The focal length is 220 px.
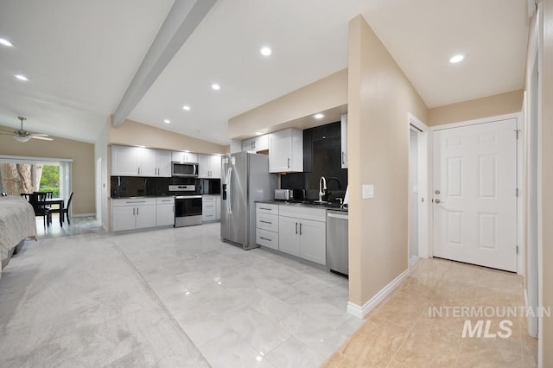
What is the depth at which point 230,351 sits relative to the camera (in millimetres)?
1517

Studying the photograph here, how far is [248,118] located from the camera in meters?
4.33

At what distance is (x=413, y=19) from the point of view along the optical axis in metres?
1.96

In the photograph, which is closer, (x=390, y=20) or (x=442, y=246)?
(x=390, y=20)

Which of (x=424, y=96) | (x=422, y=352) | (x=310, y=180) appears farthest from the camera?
(x=310, y=180)

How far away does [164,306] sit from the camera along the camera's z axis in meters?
2.10

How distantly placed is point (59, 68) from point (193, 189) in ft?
13.0

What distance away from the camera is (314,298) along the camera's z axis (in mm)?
2244

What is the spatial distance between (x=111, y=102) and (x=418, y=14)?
5316 mm

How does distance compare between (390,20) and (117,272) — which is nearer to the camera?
(390,20)

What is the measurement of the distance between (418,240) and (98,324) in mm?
4181

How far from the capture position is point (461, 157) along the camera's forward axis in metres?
3.21

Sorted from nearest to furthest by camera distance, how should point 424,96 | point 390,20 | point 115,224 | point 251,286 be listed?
point 390,20
point 251,286
point 424,96
point 115,224

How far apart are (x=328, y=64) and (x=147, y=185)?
5665 mm

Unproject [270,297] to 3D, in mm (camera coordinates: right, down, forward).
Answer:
(-67, 1173, 2254)

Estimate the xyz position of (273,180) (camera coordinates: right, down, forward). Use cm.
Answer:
(-6, -8, 441)

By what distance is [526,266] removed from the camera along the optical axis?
2.13 meters

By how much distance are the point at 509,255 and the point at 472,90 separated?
7.37ft

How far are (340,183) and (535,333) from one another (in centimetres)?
242

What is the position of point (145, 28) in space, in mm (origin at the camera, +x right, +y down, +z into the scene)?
(-1482, -1765, 2471)

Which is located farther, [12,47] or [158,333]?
[12,47]

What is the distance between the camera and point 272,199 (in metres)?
4.37

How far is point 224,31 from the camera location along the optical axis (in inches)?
91.4
